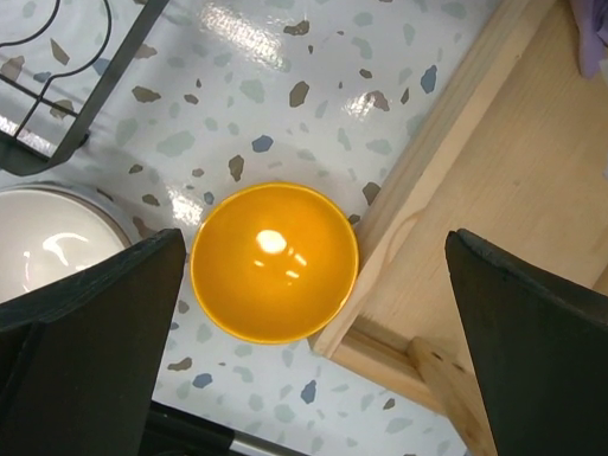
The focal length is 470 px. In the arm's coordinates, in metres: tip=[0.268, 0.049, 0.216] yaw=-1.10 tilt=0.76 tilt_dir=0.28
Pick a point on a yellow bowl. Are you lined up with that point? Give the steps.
Yellow bowl: pixel (275, 251)
Spot straight below the gripper: (274, 180)
Error right in the picture ≈ 0.003 m
Error up in the picture ≈ -0.056 m
Picture right, in the arm's axes = (cos(yaw), sin(yaw)) = (cos(-1.10), sin(-1.10)) = (0.454, -0.891)
Picture up, in the arm's axes = (-sin(yaw), cos(yaw)) = (0.891, 0.454)
Move = error right × picture right + error up × picture up = 0.003 × (0.454, -0.891) + (-0.056) × (0.891, 0.454) = (-0.049, -0.028) m
Target = tip + move = (0.268, 0.049) + (-0.049, -0.028) = (0.219, 0.021) m
Length of the move = √((-0.049)² + (-0.028)²) = 0.056 m
Lined up (within 0.02 m)? 0.056 ≥ 0.02, so no
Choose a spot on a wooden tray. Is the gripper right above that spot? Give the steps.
Wooden tray: pixel (504, 162)
Spot straight below the gripper: (274, 180)
Error right in the picture ≈ 0.191 m
Error up in the picture ≈ 0.005 m
Picture right, in the arm's axes = (cos(yaw), sin(yaw)) = (cos(-1.10), sin(-1.10)) = (0.454, -0.891)
Picture up, in the arm's axes = (-sin(yaw), cos(yaw)) = (0.891, 0.454)
Move = error right × picture right + error up × picture up = 0.191 × (0.454, -0.891) + 0.005 × (0.891, 0.454) = (0.091, -0.168) m
Target = tip + move = (0.268, 0.049) + (0.091, -0.168) = (0.359, -0.119) m
Length of the move = √(0.091² + (-0.168)²) = 0.191 m
Lined up (within 0.02 m)? 0.191 ≥ 0.02, so no
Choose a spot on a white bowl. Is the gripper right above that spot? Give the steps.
White bowl: pixel (14, 241)
Spot straight below the gripper: (274, 180)
Error right in the picture ≈ -0.162 m
Error up in the picture ≈ -0.036 m
Picture right, in the arm's axes = (cos(yaw), sin(yaw)) = (cos(-1.10), sin(-1.10)) = (0.454, -0.891)
Picture up, in the arm's axes = (-sin(yaw), cos(yaw)) = (0.891, 0.454)
Move = error right × picture right + error up × picture up = -0.162 × (0.454, -0.891) + (-0.036) × (0.891, 0.454) = (-0.106, 0.128) m
Target = tip + move = (0.268, 0.049) + (-0.106, 0.128) = (0.162, 0.177) m
Length of the move = √((-0.106)² + 0.128²) = 0.166 m
Lined up (within 0.02 m)? 0.166 ≥ 0.02, so no
